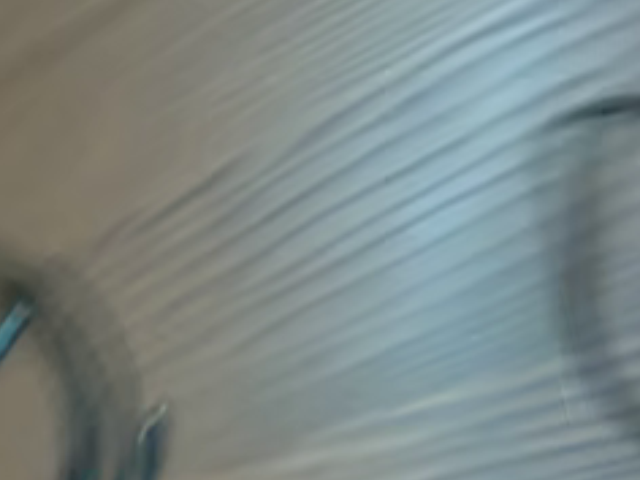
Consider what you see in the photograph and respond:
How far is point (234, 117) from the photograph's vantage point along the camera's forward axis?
36.7cm

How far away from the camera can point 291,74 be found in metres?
0.356

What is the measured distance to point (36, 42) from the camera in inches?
15.46

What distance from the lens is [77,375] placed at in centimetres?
40.9

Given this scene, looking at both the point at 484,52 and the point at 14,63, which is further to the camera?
the point at 14,63

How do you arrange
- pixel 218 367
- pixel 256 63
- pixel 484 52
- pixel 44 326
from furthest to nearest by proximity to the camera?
pixel 44 326 > pixel 218 367 > pixel 256 63 > pixel 484 52

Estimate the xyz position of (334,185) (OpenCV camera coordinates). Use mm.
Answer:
(5, -22, 357)

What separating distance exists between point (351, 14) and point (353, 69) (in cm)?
2.1

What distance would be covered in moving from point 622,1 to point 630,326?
0.373 ft

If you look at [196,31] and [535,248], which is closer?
[535,248]

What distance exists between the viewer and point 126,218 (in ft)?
1.276

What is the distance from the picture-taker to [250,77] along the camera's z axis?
14.26 inches

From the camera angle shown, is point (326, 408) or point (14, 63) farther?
point (14, 63)

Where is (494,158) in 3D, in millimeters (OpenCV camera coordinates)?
(63, -30, 336)

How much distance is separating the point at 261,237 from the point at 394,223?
56 mm

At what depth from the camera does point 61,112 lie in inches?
15.48

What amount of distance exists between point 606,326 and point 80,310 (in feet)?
0.740

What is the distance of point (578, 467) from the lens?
1.121 ft

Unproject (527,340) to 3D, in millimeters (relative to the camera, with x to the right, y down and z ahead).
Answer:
(76, 37, 341)

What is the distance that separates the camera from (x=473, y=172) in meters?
0.339

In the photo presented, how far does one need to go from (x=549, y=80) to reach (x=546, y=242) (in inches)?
2.31

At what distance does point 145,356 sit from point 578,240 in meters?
0.191

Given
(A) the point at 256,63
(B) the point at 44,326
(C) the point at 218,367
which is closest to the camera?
(A) the point at 256,63
